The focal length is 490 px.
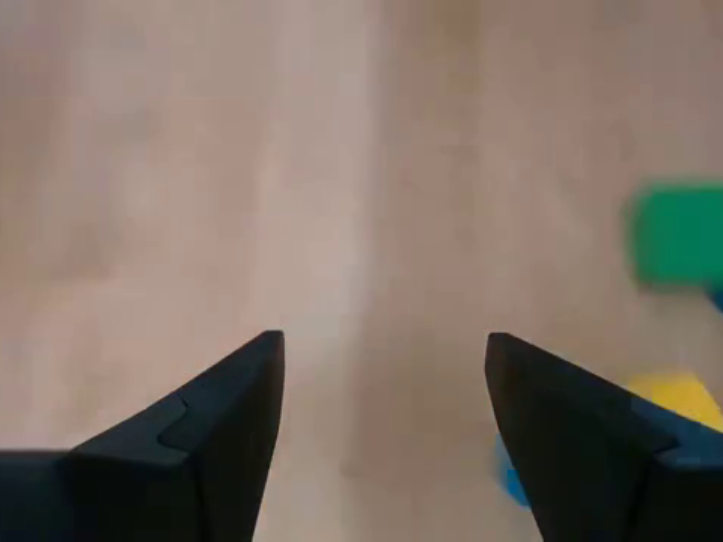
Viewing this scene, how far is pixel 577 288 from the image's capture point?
0.20 m

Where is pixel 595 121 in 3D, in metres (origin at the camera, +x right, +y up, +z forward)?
(0.098, 0.063, 0.208)

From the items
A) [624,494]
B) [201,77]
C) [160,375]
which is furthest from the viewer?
[201,77]

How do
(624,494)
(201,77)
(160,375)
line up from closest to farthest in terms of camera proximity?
(624,494), (160,375), (201,77)

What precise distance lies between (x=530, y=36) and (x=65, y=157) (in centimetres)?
21.1

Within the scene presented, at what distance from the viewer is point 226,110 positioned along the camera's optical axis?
212mm

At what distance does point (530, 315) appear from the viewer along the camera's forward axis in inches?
7.69

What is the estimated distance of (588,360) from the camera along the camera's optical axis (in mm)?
192

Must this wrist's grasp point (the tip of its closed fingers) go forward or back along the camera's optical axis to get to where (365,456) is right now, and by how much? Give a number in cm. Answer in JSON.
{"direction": "forward", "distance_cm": 7.8}

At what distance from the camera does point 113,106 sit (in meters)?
0.21

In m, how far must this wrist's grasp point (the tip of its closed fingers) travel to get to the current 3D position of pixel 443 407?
0.09

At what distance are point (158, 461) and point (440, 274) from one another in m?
0.16

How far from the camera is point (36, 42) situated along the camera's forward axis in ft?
0.72

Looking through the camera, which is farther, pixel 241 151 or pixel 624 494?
pixel 241 151

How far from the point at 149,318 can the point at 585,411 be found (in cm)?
17.4

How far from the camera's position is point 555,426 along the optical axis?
0.261ft

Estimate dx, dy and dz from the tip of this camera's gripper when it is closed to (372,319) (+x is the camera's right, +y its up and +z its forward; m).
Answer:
(-0.002, 0.001, 0.086)

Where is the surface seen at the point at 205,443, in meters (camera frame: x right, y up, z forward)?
(-0.020, -0.022, 0.061)

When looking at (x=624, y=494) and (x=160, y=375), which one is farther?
(x=160, y=375)

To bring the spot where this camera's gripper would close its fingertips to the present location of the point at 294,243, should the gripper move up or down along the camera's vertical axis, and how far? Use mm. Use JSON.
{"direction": "up", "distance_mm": 32}

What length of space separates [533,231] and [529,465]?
0.13m

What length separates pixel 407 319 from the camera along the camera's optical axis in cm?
19.6

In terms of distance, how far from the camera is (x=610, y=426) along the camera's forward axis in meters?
0.07

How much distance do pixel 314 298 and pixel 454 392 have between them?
0.07m

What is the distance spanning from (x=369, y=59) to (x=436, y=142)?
0.05 m

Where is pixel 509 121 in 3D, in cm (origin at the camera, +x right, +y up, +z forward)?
(6.2, 6.3, 20.9)
